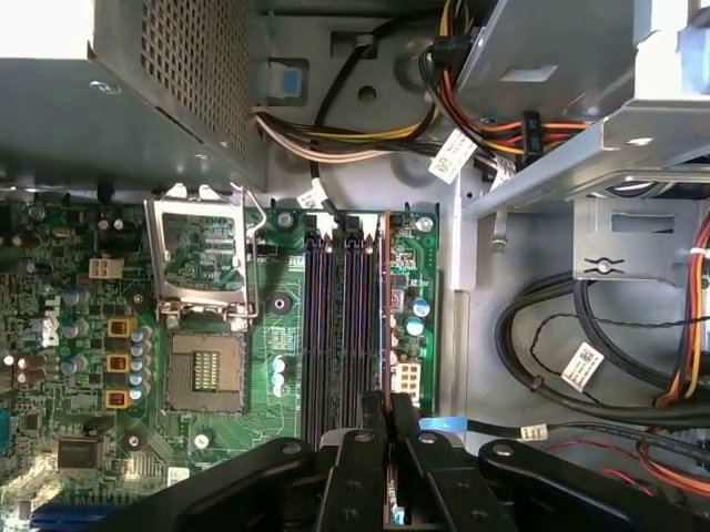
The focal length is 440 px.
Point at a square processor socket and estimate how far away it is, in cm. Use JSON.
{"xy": [205, 362], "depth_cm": 22.8}
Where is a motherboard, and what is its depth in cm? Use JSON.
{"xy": [127, 399], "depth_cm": 22.4}
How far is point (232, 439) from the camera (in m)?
0.229
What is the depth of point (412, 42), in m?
0.237
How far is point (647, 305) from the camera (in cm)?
23.7
